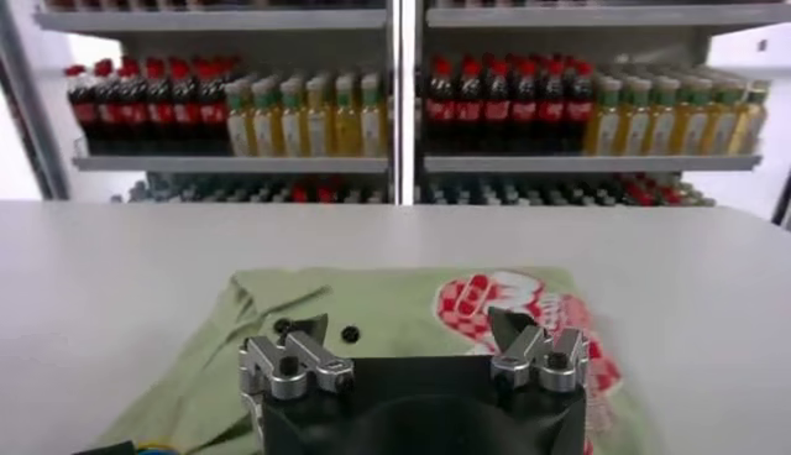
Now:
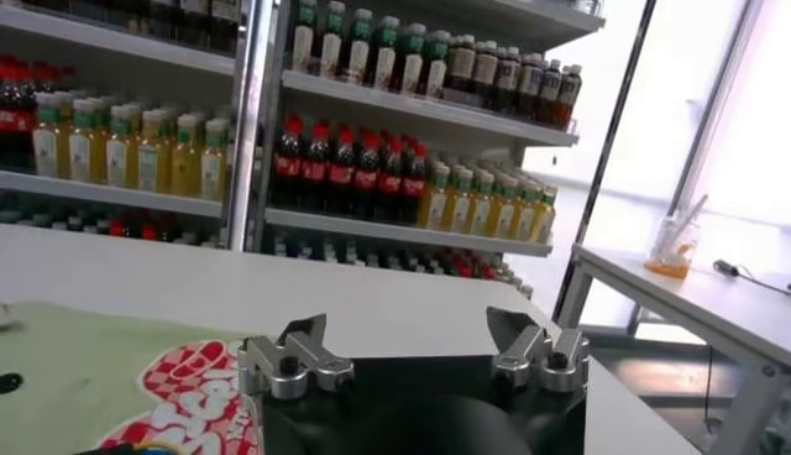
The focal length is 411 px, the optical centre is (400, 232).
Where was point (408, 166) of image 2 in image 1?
[570, 88]
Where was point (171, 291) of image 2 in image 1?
[400, 248]
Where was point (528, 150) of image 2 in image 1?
[716, 39]
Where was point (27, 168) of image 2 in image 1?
[226, 153]
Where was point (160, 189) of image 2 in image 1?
[328, 154]
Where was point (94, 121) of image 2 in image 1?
[269, 100]
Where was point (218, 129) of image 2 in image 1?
[372, 85]
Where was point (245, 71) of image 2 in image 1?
[396, 19]
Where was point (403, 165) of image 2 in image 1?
[565, 88]
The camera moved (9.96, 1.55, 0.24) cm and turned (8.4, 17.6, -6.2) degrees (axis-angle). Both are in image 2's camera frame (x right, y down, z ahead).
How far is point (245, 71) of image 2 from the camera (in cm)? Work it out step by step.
In image 1: (396, 19)
Lens distortion: small
With the camera's turn undone = (396, 19) rotated by (-8.4, -17.6, 6.2) degrees = (290, 78)
Parallax in x = 290 − 245 = 45 px
Pixels from centre = 290 − 400 = -110 px
Depth = (focal length × move right − pixels from centre × move ahead) ÷ parallax = (411 × 9.96 − (-110) × 0.24) ÷ 45 = (4093.56 − (-26.4)) ÷ 45 = 4119.96 ÷ 45 = 91.6 cm
